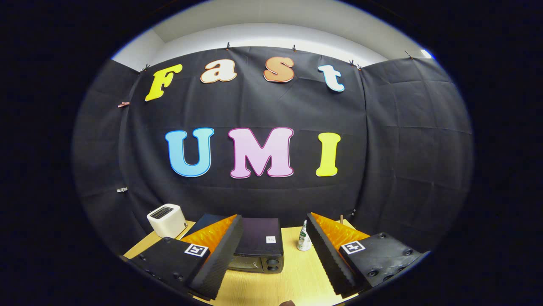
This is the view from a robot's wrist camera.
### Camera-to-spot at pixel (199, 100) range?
That's 69.1 centimeters.

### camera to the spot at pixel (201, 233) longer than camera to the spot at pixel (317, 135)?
no

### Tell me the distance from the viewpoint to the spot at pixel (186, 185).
The camera is 72.6 centimeters from the spot at pixel (186, 185).

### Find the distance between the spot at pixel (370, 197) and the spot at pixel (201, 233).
roughly 114.1 centimeters

